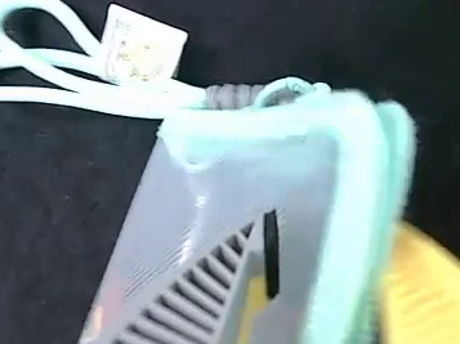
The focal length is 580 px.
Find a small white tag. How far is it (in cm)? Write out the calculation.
Pixel: (143, 45)
Edge pixels: (102, 39), (177, 62)
Size in pixels = sqrt((177 - 102)^2 + (62 - 39)^2) = 78 px
Actual size ≈ 3.0 cm
Depth = focal length * actual size / size in pixels = 580 * 3.0 / 78 = 22.3 cm
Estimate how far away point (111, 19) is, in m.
0.221
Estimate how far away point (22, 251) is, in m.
0.209
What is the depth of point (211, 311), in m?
0.095
